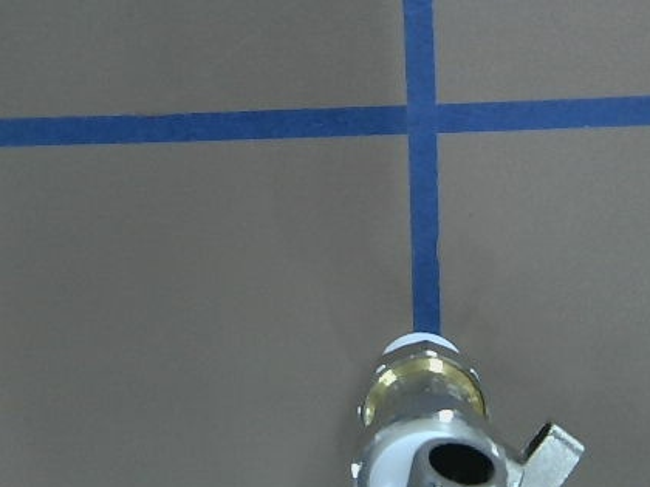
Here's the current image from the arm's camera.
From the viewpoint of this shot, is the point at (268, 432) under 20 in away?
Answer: Yep
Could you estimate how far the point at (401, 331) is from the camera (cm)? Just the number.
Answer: 25.9
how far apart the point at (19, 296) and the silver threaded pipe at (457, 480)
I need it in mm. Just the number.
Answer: 180
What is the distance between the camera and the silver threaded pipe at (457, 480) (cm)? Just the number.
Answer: 17.2
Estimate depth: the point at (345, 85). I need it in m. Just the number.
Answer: 0.242
